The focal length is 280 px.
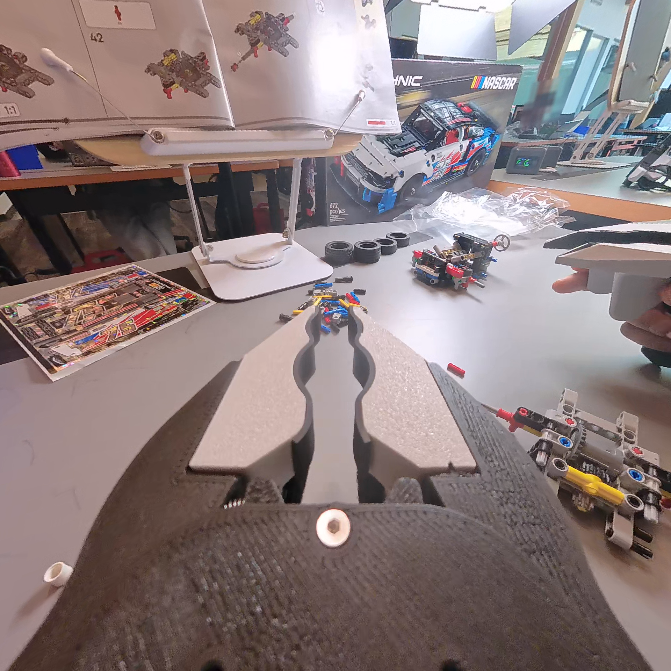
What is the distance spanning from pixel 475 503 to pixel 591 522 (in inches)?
6.56

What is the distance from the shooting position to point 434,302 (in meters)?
0.348

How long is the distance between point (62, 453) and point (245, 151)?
0.324 m

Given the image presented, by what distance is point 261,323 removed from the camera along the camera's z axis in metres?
0.311

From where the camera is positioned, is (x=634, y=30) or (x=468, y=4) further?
(x=634, y=30)

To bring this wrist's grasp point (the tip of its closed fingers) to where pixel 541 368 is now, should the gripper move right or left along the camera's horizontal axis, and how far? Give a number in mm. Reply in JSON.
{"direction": "right", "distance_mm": 187}

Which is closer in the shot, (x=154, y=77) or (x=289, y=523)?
(x=289, y=523)

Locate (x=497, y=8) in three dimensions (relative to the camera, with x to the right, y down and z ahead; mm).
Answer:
(300, -605, 521)

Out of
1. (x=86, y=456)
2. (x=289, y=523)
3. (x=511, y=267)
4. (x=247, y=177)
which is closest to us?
(x=289, y=523)

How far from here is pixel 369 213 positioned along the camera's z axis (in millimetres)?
602

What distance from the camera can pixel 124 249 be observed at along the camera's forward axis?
5.172ft

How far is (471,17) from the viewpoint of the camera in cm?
51.8

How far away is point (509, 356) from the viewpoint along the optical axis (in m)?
0.268

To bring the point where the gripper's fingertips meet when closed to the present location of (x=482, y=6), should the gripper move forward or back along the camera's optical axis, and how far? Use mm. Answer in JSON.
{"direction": "forward", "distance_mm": 361}

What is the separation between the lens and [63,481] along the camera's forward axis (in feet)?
0.568

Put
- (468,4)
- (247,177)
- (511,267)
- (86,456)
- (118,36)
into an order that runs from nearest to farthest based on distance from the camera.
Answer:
(86,456), (118,36), (511,267), (468,4), (247,177)

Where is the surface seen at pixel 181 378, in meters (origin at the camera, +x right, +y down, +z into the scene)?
(-0.133, 0.037, 0.243)

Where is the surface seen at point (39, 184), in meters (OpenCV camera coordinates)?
(-1.103, -0.562, 1.049)

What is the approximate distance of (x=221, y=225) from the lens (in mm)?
1978

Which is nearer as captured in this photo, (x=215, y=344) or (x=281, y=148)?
(x=215, y=344)

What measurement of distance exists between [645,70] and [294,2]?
1.169 meters

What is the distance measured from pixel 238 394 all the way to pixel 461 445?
0.062 metres

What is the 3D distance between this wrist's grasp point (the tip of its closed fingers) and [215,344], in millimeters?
177

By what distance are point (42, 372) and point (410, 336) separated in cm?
34.1

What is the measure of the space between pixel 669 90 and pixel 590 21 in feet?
5.471

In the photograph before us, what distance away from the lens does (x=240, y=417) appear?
75 millimetres

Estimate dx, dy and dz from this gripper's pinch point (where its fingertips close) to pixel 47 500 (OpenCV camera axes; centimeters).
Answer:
(-16.9, 11.1, 1.2)
